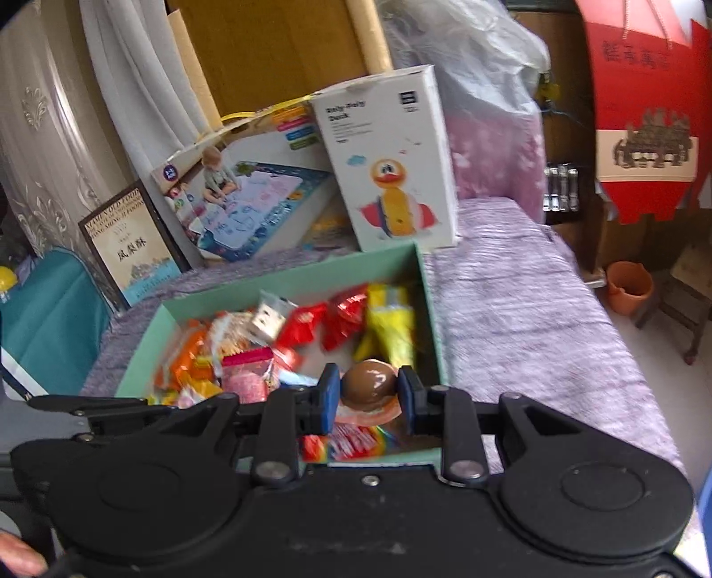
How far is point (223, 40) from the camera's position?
36.7cm

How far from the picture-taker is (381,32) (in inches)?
14.54

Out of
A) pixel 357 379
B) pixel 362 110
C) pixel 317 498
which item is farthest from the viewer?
pixel 362 110

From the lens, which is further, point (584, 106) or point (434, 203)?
point (584, 106)

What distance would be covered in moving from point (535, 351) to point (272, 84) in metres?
0.510

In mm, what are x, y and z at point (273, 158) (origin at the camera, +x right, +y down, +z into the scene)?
(-143, -201, 451)

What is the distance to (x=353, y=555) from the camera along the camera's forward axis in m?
0.037

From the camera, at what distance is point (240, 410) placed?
87 millimetres

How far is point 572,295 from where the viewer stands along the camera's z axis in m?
0.324

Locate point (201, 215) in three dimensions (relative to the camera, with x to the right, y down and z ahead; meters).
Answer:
(-0.291, -0.134, 0.513)

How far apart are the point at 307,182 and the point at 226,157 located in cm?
13.6

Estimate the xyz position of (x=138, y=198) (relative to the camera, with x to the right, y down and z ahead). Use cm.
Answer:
(-44.4, -18.2, 50.5)

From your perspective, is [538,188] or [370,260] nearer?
[370,260]

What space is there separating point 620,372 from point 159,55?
733 millimetres

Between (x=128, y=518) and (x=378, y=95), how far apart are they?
0.387 metres

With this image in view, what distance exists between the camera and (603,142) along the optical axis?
1.730 feet

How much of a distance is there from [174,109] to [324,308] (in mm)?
413

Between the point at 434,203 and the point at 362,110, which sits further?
the point at 434,203

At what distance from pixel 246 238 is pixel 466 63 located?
47.5 cm

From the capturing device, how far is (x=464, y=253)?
1.364 ft

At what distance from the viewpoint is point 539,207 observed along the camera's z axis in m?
0.531

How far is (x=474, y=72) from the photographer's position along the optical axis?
0.423m

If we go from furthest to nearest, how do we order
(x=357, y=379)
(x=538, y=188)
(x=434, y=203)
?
(x=538, y=188), (x=434, y=203), (x=357, y=379)
